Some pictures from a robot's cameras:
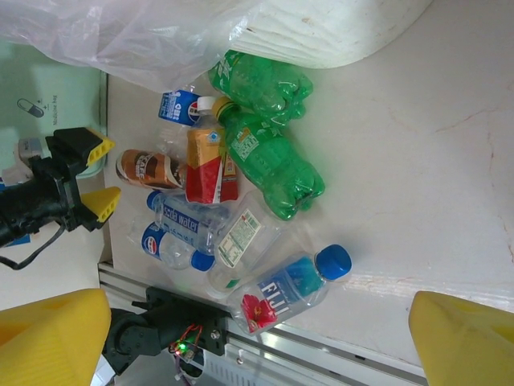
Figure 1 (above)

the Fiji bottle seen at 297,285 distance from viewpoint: 30.9cm
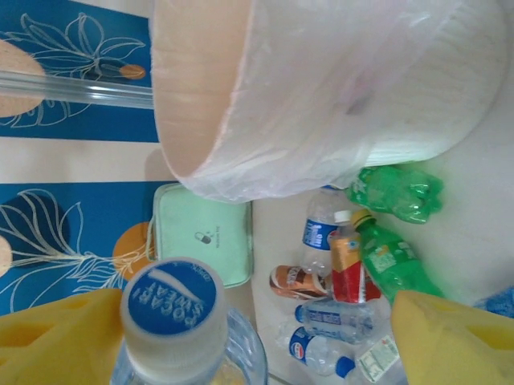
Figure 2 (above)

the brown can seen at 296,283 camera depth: 55.0cm
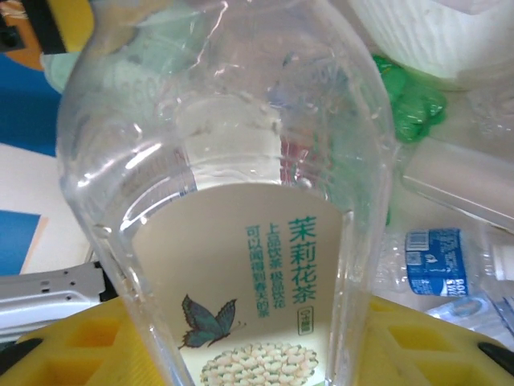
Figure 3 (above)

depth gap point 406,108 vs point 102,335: 25.7cm
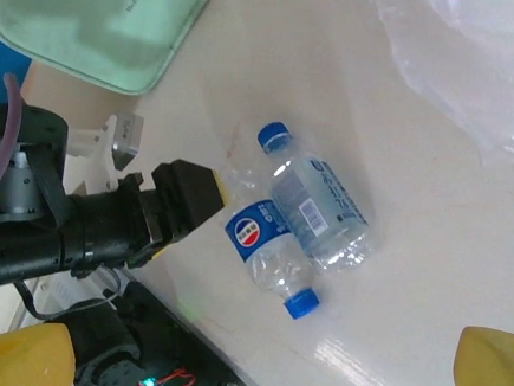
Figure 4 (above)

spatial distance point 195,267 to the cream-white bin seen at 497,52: 46.0cm
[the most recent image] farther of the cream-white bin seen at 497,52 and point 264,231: Point 264,231
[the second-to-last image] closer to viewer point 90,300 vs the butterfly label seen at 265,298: The butterfly label seen at 265,298
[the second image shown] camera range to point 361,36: 17.5cm
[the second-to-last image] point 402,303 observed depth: 34.1cm
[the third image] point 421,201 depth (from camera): 35.2cm
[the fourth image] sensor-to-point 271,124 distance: 47.5cm
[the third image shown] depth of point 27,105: 57.0cm
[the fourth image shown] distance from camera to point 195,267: 55.4cm
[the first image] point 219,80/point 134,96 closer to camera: Point 219,80
